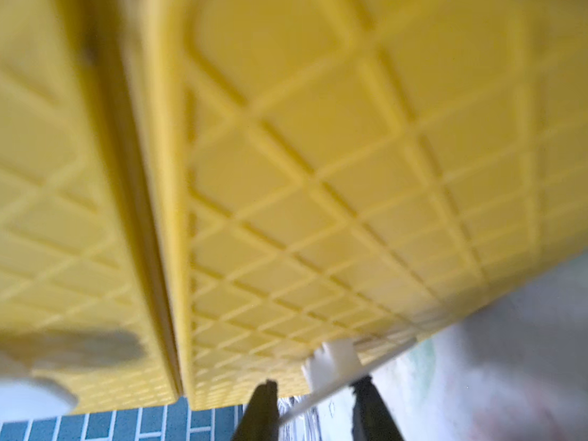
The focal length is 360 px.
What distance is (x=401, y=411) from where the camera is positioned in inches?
4.99

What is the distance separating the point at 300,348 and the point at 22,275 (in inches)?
2.67

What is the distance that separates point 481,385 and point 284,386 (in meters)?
0.088

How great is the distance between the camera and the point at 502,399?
84 millimetres

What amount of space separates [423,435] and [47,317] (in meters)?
0.106

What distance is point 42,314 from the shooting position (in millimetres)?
72

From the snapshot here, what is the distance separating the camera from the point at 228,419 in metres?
0.680

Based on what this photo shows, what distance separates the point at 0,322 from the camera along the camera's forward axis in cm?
7.2

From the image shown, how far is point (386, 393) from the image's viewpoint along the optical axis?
13.8cm

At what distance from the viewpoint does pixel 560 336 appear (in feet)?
0.231

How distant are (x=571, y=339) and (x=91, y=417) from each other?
0.745 m

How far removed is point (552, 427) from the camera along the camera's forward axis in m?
0.072

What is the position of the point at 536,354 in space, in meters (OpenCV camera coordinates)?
(0.051, 0.026, 0.076)

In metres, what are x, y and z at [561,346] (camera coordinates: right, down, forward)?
(0.052, 0.023, 0.070)

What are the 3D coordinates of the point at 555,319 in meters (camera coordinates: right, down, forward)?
(0.053, 0.018, 0.072)

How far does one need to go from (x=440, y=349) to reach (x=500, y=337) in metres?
0.025

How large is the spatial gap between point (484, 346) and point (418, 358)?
1.26 inches

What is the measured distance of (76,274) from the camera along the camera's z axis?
0.061m
